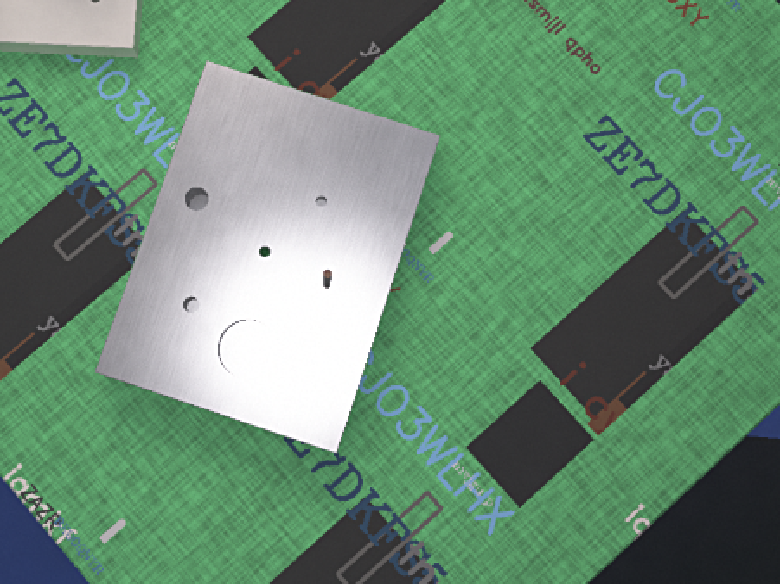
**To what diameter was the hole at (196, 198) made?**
about 14 millimetres

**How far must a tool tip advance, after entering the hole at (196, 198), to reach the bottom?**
about 20 millimetres

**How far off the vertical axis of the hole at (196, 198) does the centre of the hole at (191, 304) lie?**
about 64 millimetres

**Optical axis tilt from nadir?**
about 8 deg

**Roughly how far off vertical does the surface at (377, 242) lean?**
about 90 deg

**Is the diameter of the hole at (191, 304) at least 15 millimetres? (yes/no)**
no

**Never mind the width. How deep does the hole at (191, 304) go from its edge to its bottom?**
about 14 millimetres

